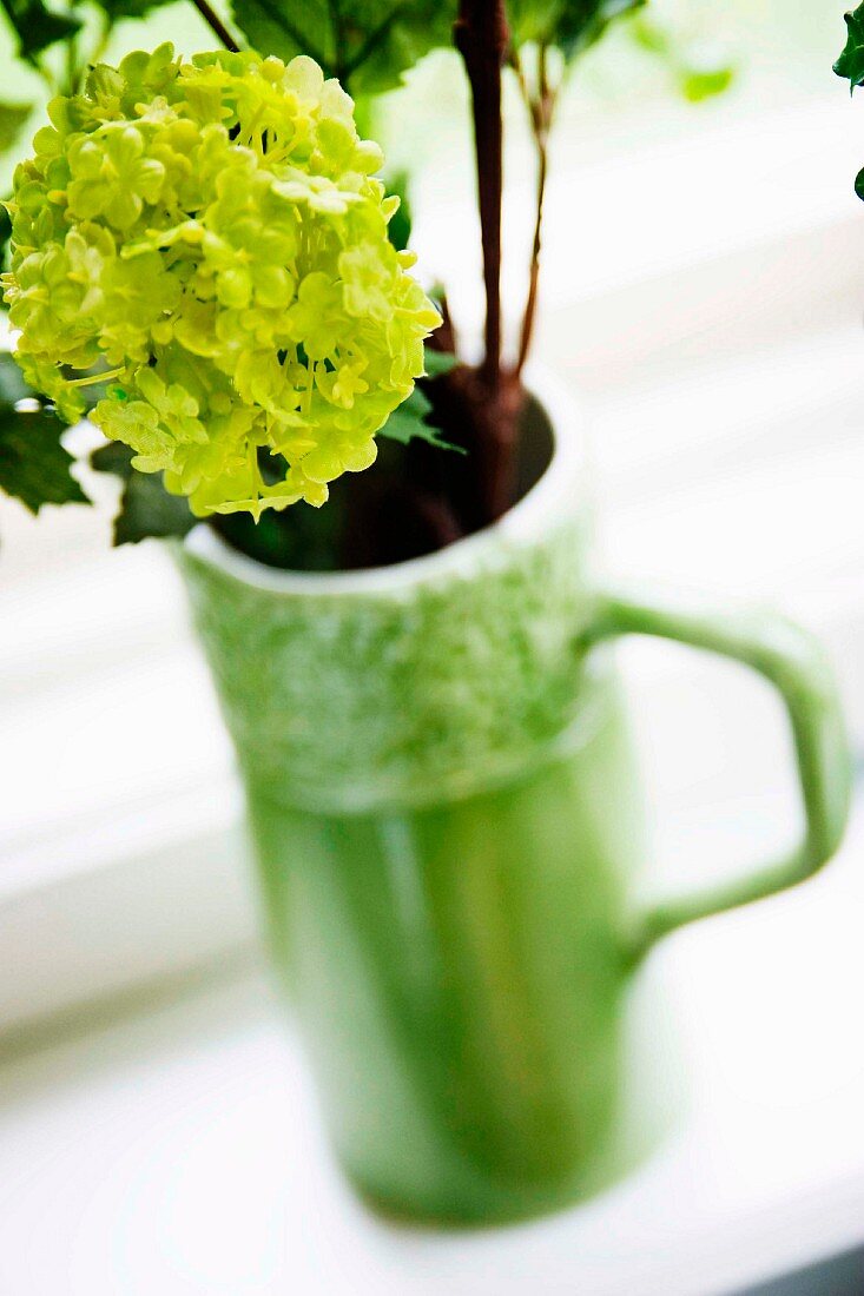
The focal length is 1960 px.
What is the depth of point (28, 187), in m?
0.371
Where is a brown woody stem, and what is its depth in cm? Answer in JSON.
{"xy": [542, 167], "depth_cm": 45.7}
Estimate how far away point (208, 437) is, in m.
0.364
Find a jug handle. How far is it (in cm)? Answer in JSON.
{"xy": [806, 725], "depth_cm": 50.8}
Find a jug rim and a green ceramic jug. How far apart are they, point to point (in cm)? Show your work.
Jug rim: pixel (448, 557), depth ~ 47.8 cm
Green ceramic jug: pixel (472, 837), depth ~ 51.1 cm
Offset across the image ~ 7.1 cm
Depth offset = 51.1 - 47.8 = 3.3 cm
Total distance = sqrt(offset across the image**2 + depth offset**2) = sqrt(7.1**2 + 3.3**2) = 7.8 cm
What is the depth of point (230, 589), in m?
0.485
